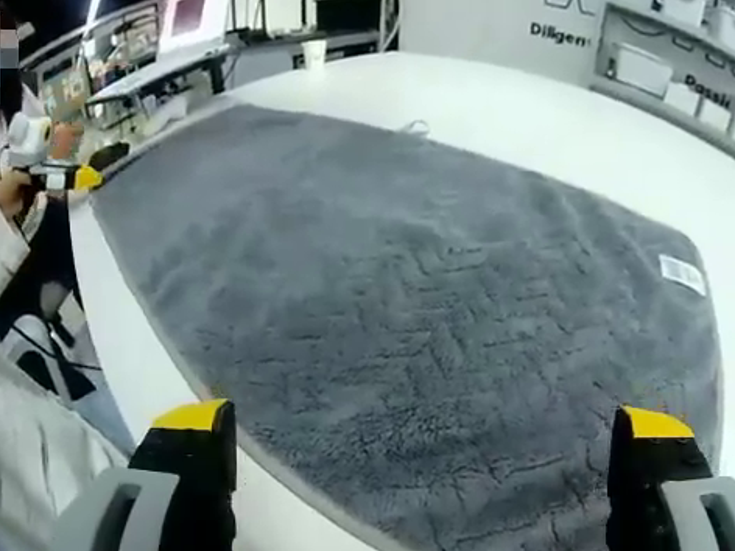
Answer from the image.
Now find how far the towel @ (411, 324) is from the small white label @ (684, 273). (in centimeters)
Best guess: 24.4 centimeters.
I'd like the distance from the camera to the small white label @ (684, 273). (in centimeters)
The camera is 18.4 centimeters from the small white label @ (684, 273).
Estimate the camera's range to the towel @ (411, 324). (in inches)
It's about 7.1 inches away.
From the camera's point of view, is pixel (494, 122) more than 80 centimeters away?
No
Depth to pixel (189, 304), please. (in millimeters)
Pixel (189, 304) sits about 203 millimeters away.
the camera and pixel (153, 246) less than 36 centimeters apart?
Yes
